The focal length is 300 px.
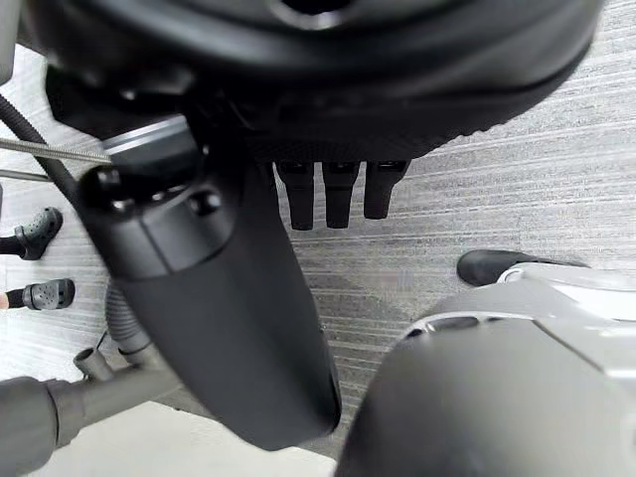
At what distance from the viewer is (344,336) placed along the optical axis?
25.74 inches

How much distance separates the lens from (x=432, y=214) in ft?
1.91

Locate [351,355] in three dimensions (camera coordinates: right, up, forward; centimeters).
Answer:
(6.3, -24.7, 64.6)

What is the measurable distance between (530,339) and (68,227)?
1281 millimetres

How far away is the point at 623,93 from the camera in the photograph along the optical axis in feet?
1.54

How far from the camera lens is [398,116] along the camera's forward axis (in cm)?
5.5

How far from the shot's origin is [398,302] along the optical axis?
0.61m

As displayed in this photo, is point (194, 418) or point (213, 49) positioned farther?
point (194, 418)

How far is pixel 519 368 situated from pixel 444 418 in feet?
0.12

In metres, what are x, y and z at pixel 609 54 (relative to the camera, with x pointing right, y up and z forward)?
(0.475, 0.308, 0.477)

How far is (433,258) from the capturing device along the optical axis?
0.58 meters

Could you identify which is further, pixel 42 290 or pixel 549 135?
pixel 42 290

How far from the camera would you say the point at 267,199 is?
0.06m

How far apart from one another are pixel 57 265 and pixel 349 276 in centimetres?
103.9

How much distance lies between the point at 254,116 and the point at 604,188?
25.01 inches

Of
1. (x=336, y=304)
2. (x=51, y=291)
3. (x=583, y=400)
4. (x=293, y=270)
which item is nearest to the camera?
(x=293, y=270)

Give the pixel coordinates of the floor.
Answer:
(517,188)

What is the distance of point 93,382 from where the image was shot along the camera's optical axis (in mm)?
349
